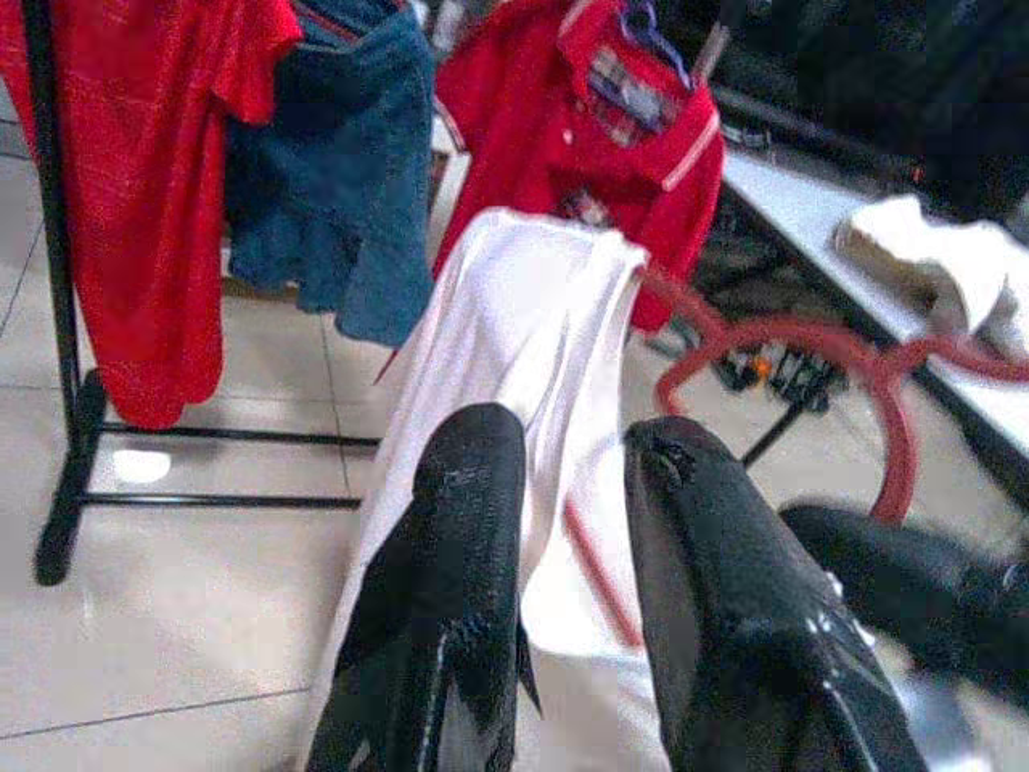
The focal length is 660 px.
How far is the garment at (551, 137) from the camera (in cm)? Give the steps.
True span: about 32.2 cm
Edge pixels: (458, 137), (720, 139)
Span in the image = sqrt((720 - 458)^2 + (139 - 137)^2) = 262 px
Depth = focal length * true span / span in the image = 660 * 32.2 / 262 = 81.1 cm
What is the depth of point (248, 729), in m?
0.790
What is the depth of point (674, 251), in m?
0.782
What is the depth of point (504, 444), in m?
0.082
